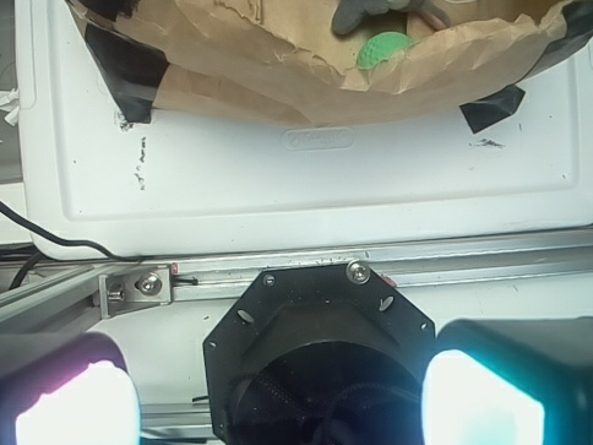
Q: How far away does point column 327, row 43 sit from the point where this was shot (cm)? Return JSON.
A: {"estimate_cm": 27.2}
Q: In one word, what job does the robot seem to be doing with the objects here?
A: Picking
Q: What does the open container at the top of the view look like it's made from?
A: Brown paper
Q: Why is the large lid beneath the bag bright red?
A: The lid isn't red; it's white.
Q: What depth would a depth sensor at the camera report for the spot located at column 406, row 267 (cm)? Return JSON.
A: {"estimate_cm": 27.9}
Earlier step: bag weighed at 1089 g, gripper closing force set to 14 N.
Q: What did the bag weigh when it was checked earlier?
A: 1089 g
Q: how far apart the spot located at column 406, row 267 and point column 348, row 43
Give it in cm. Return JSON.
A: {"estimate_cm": 15.6}
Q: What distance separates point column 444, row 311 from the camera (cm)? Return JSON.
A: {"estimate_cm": 28.0}
